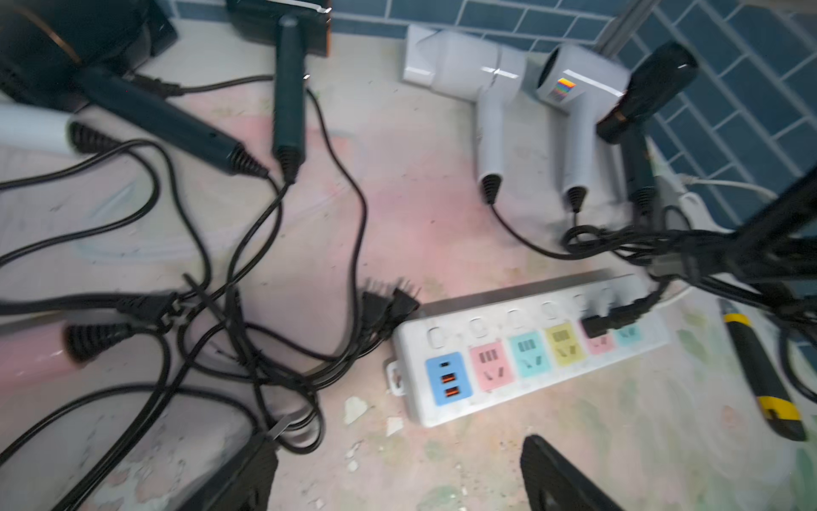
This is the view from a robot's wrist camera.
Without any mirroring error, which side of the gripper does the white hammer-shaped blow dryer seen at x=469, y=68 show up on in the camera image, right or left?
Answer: right
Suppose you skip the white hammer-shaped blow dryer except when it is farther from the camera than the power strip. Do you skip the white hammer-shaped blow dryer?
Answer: no
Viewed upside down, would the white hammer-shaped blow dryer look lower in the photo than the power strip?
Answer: yes
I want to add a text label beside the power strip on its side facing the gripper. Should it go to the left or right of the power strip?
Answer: left
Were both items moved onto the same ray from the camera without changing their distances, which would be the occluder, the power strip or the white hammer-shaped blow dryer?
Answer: the power strip
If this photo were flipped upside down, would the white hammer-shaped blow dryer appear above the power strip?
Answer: no
